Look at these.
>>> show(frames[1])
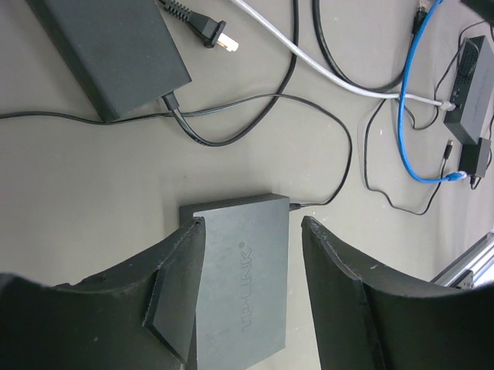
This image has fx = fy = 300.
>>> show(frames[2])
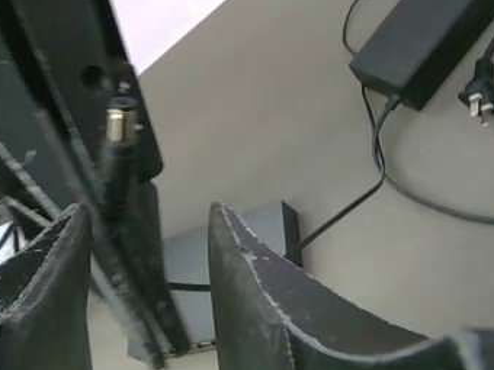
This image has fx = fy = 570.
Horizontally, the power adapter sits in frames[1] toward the left.
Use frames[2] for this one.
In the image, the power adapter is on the right.
